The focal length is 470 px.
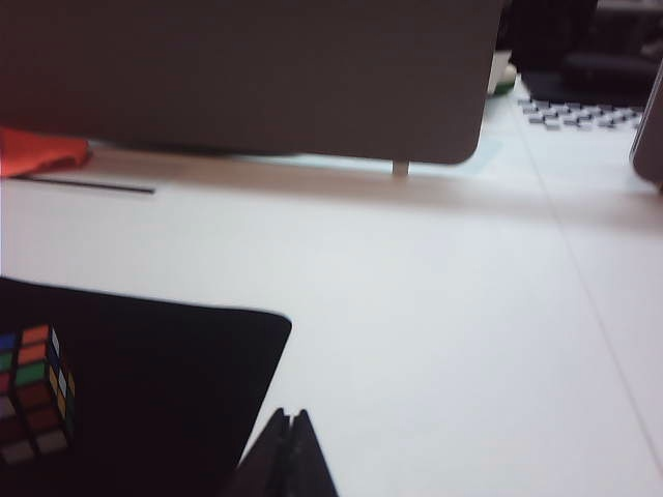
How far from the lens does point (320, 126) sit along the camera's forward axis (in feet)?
2.191

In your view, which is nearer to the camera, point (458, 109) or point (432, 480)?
point (432, 480)

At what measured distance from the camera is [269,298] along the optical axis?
44.3cm

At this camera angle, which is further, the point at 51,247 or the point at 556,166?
the point at 556,166

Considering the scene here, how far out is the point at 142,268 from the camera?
48.3cm

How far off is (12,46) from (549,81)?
1.110 m

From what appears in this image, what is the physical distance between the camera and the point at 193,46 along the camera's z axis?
638 mm

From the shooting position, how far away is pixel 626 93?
3.464 feet

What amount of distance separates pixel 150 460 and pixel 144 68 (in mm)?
557

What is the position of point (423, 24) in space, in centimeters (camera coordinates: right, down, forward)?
(10.4, -27.0, 57.4)

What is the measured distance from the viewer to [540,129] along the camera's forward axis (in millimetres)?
884

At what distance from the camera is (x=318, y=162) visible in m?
0.732

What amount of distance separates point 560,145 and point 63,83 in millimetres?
802

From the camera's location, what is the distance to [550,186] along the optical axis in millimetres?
665

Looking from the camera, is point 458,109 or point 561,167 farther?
point 561,167

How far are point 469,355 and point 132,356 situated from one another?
0.270 metres

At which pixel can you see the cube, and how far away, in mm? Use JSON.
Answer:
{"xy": [36, 393], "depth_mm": 277}

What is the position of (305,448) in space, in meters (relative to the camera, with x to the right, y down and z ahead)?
(-0.006, 0.037, 0.086)
